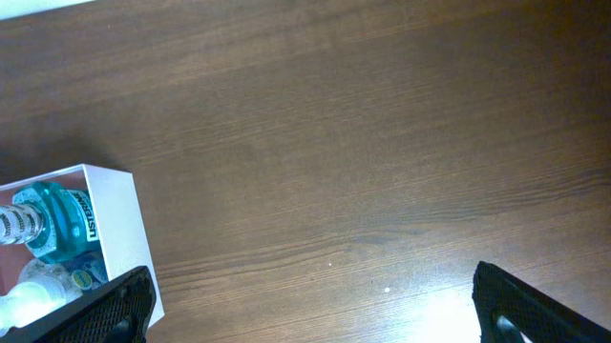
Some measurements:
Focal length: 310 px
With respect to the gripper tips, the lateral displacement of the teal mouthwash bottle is 9.1 inches to the left.
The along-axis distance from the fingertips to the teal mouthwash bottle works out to 6.3 inches.
